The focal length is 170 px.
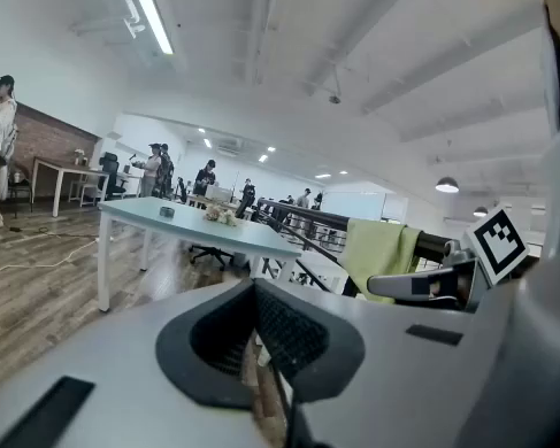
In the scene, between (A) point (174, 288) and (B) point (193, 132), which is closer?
(A) point (174, 288)

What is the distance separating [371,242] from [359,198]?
6.08 m

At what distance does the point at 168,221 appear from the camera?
0.81 metres

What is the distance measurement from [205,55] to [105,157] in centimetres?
299.1

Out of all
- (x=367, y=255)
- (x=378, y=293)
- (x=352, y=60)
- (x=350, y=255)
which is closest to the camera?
(x=378, y=293)

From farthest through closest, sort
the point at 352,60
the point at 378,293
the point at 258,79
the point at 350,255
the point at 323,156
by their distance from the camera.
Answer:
1. the point at 323,156
2. the point at 258,79
3. the point at 352,60
4. the point at 350,255
5. the point at 378,293

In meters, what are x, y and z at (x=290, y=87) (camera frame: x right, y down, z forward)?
(0.328, -2.956, 3.133)

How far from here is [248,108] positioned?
9.904 ft

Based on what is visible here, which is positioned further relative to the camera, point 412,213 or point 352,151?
point 412,213

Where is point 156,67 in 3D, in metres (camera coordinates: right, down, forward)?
(-2.569, -3.352, 2.215)

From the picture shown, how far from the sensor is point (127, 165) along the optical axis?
3330 millimetres

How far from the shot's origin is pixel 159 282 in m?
1.37

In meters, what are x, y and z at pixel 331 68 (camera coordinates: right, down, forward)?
(1.029, -2.664, 2.317)

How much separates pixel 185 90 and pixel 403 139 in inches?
225.62

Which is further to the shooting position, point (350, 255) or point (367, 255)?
point (350, 255)

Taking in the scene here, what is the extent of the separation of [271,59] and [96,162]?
422.5cm

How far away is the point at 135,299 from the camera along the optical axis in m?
1.03

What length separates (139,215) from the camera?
0.72 m

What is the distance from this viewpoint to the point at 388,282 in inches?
7.55

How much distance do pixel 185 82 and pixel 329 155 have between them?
11.718ft

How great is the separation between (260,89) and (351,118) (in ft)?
7.48

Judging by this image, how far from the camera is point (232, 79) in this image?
2794mm

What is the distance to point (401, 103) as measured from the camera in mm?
2959
